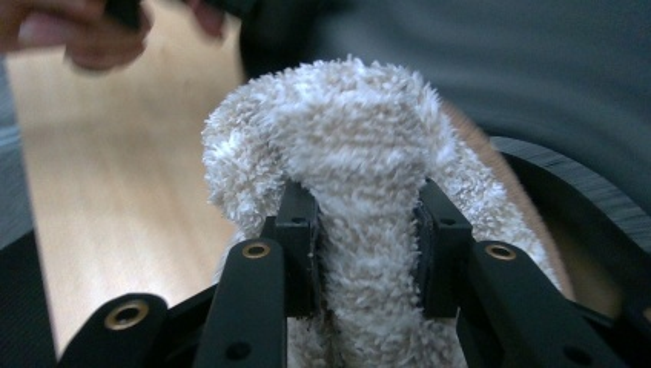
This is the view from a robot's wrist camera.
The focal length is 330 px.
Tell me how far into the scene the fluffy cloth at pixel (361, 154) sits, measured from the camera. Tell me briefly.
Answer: 89 millimeters.
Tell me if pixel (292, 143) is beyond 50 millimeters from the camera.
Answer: yes
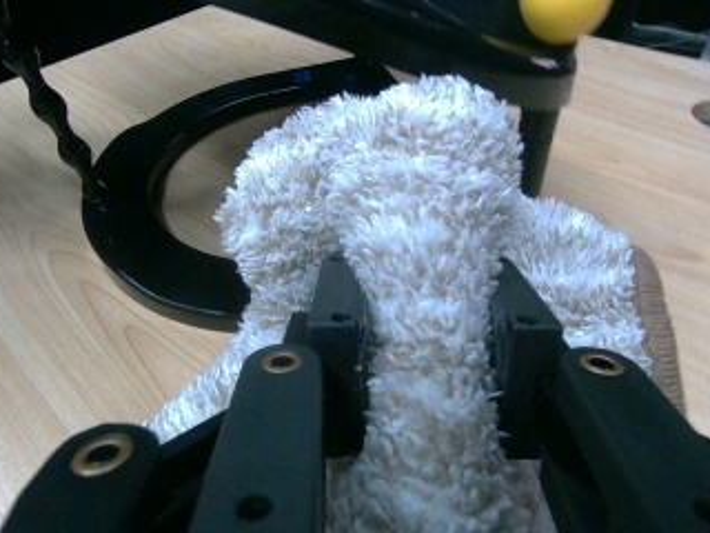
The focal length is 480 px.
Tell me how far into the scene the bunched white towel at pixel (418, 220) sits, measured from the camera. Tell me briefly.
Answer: 91 millimeters.
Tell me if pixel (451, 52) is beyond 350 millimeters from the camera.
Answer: no
